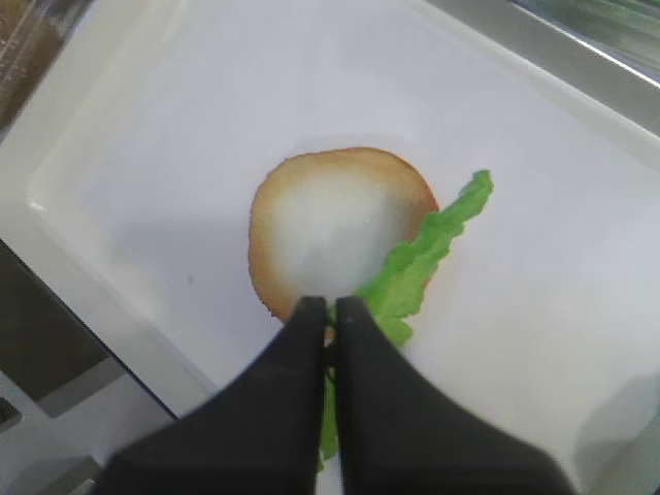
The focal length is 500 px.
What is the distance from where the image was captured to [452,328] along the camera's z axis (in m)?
0.243

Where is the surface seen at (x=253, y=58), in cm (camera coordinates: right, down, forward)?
(-4.5, -9.8, 28.5)

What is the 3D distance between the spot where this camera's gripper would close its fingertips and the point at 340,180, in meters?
0.133

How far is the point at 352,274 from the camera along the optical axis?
0.240m

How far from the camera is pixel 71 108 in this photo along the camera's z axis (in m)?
0.312

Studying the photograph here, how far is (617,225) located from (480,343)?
0.081 m

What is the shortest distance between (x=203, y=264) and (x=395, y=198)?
116 millimetres

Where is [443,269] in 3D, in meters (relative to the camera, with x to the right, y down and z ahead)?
(0.054, 0.018, 0.246)

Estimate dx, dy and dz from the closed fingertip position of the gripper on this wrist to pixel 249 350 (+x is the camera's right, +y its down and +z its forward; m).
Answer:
(-0.044, 0.038, 0.147)

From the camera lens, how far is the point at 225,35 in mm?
290

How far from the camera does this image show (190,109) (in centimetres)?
29.3

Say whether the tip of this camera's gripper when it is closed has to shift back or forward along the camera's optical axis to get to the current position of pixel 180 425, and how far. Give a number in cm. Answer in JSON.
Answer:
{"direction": "back", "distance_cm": 5.8}

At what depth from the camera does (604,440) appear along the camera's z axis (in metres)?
0.222

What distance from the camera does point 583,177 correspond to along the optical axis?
9.18 inches

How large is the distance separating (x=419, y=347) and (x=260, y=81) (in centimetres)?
16.7

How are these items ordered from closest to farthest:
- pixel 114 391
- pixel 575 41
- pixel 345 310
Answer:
pixel 345 310, pixel 575 41, pixel 114 391

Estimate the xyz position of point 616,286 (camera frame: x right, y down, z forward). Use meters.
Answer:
(0.126, 0.024, 0.226)

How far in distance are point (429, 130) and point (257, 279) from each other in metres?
0.115

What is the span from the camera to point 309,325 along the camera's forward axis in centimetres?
10.0

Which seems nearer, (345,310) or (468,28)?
(345,310)

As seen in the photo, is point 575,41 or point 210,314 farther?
point 210,314

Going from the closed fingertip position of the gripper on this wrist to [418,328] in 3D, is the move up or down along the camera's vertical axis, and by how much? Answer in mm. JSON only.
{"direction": "down", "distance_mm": 22}

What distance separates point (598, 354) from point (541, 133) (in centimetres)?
10.4

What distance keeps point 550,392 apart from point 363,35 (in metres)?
0.199

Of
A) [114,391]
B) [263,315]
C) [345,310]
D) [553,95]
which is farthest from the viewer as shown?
[114,391]

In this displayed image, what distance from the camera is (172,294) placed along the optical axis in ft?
0.935

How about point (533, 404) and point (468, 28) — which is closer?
point (533, 404)
